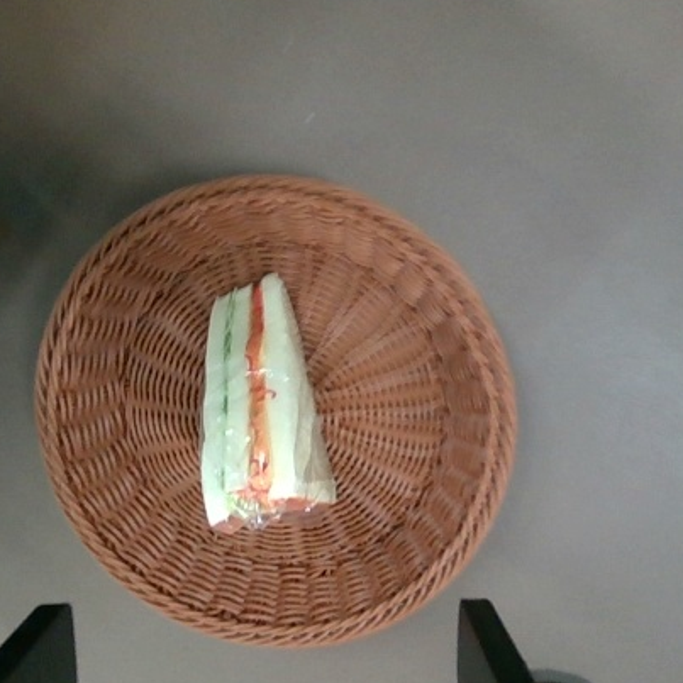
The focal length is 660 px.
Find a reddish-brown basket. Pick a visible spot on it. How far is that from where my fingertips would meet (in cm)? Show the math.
Where the fingertips would meet: at (308, 600), depth: about 16.3 cm
Reddish-brown basket: at (402, 534), depth: about 44.0 cm
Ahead = object depth - fingertip depth = 44.0 - 16.3 = 27.7 cm
Right of the fingertips: about 4.2 cm
Down from the fingertips: about 4.4 cm
Straight-line distance = sqrt(ahead^2 + right^2 + down^2) = sqrt(27.7^2 + 4.2^2 + 4.4^2) = 28.4 cm
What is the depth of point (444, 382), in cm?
42.1
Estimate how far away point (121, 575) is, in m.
0.428
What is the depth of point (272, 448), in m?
0.334
